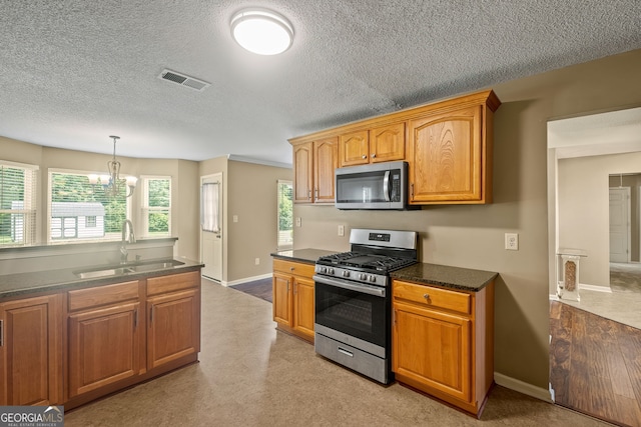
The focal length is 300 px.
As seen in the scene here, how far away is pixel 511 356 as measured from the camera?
2.35m

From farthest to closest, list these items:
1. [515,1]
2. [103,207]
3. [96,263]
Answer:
[103,207], [96,263], [515,1]

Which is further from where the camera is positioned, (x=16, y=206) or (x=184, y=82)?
(x=16, y=206)

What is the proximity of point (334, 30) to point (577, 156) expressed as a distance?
17.0 feet

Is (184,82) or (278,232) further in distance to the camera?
(278,232)

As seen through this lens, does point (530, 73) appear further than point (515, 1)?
Yes

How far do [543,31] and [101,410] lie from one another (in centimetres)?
368

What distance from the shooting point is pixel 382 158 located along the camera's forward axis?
2.80 m

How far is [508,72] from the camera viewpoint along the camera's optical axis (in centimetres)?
222

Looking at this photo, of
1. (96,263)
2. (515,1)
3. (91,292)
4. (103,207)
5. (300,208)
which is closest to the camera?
(515,1)

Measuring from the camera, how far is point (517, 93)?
234cm

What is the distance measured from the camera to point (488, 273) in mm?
2371

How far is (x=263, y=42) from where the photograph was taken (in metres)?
1.70

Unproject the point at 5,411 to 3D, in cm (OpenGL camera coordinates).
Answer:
(-188, -119, -178)

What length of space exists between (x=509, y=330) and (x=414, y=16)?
7.70ft

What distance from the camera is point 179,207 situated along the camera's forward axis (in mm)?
5852

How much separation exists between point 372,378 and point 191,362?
5.20 feet

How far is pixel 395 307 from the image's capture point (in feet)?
7.57

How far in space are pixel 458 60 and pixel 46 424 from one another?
354cm

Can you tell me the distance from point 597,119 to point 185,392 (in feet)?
13.7

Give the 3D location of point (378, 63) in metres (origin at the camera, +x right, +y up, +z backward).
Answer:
(0.40, 1.05, -2.09)

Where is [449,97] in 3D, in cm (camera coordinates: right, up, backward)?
(116, 105, -269)

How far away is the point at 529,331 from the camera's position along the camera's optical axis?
2.28 meters
